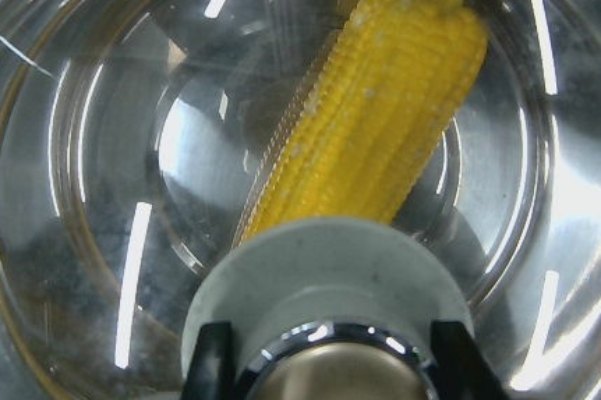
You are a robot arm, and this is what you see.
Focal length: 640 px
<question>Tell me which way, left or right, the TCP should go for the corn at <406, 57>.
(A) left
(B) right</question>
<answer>(B)</answer>
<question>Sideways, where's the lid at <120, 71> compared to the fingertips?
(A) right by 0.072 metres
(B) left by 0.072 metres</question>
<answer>(B)</answer>
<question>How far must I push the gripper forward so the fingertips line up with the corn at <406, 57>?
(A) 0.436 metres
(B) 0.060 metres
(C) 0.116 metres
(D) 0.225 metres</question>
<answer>(B)</answer>
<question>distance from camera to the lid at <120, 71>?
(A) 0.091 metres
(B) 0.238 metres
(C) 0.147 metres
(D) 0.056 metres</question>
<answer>(B)</answer>
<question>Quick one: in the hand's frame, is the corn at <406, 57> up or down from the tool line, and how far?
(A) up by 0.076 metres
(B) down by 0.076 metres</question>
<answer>(A)</answer>
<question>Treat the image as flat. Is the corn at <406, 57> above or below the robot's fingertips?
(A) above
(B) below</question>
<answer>(A)</answer>
